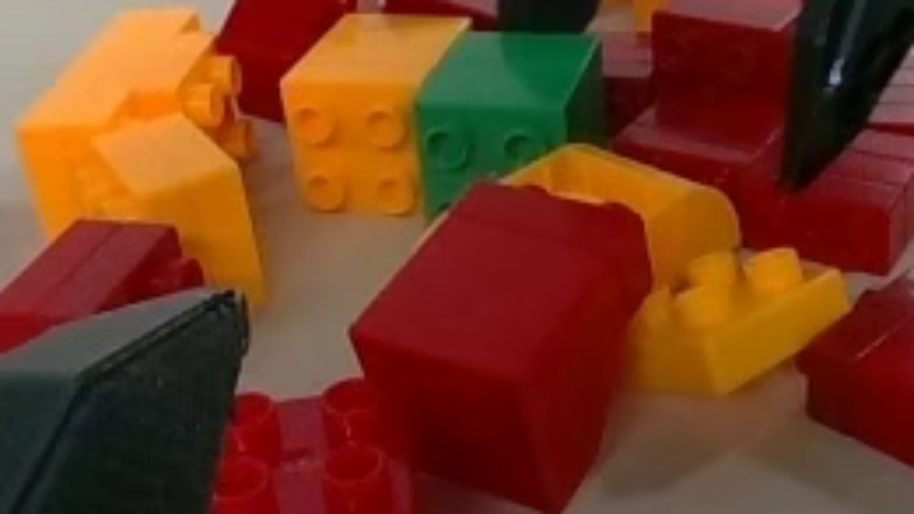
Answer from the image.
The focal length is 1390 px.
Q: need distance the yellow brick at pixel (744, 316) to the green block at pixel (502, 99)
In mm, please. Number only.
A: 80
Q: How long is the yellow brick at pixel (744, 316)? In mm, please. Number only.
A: 36
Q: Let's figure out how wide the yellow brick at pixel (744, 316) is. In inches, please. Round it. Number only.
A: 1
